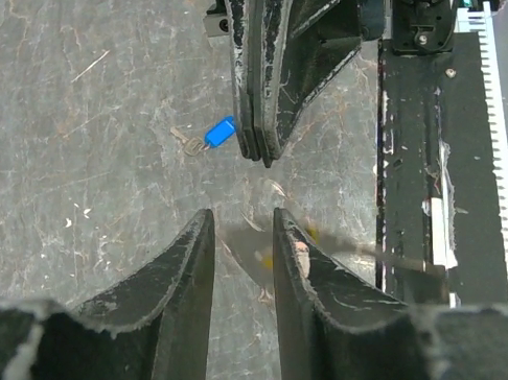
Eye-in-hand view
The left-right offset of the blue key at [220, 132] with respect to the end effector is 3 centimetres left.
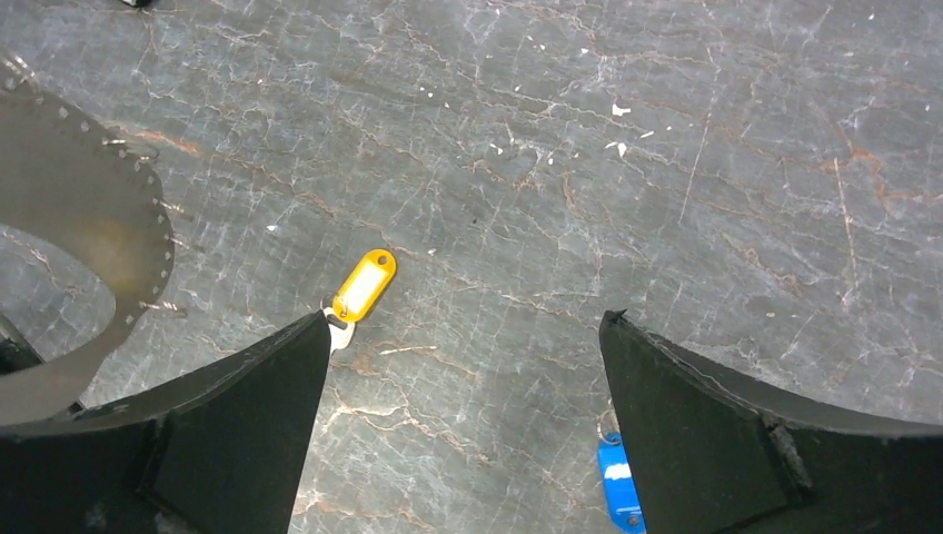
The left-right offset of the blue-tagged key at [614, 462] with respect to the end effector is 8 centimetres right.
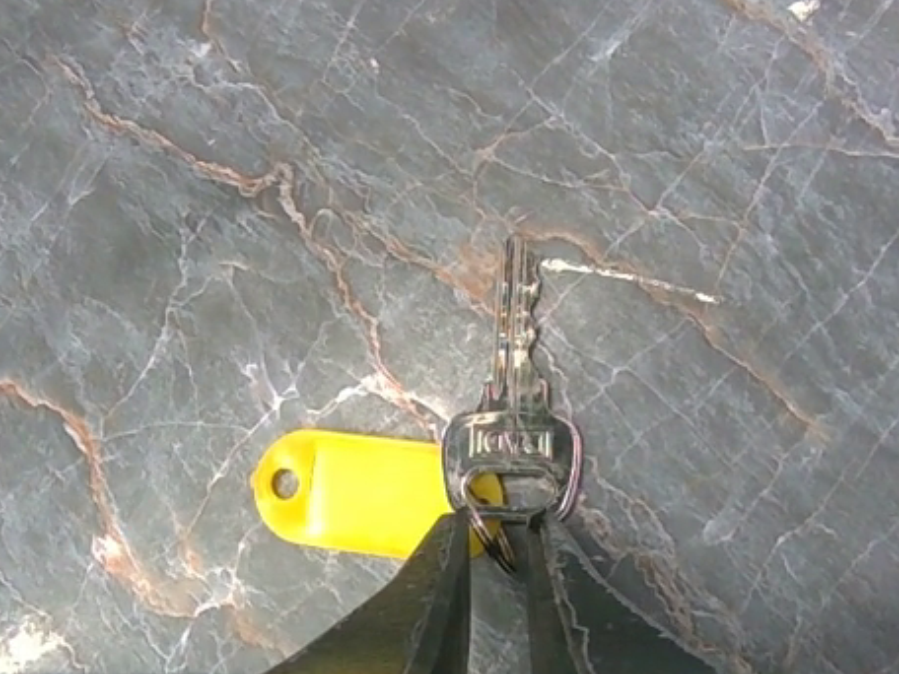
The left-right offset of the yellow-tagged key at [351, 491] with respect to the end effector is 3 centimetres left.
